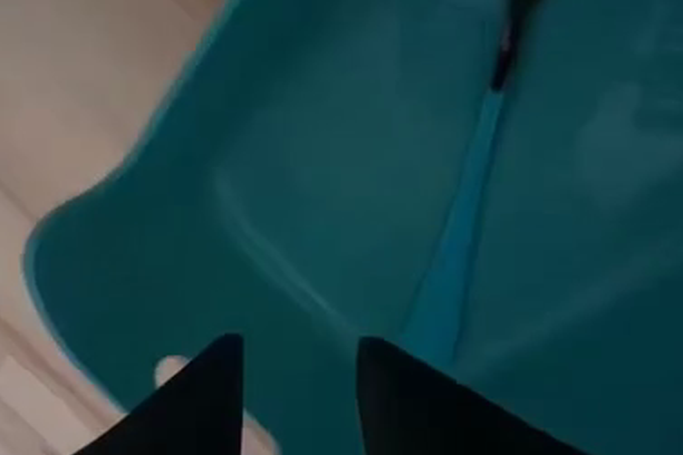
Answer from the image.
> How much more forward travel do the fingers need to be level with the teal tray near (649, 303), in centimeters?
5.4 cm in the pointing direction.
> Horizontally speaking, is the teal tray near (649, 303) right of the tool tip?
yes
